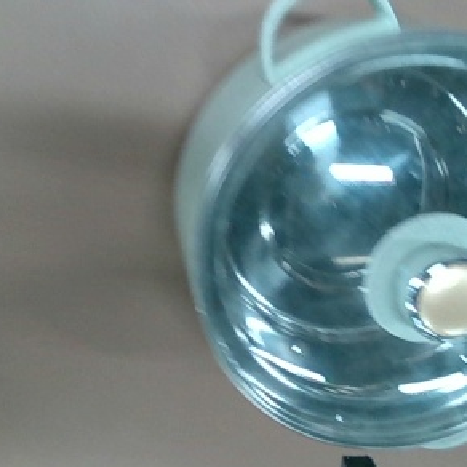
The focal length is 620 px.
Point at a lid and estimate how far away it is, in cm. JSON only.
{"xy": [408, 235], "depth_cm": 30.7}
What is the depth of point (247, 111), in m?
0.317
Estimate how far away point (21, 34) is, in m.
0.416
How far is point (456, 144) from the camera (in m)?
0.419
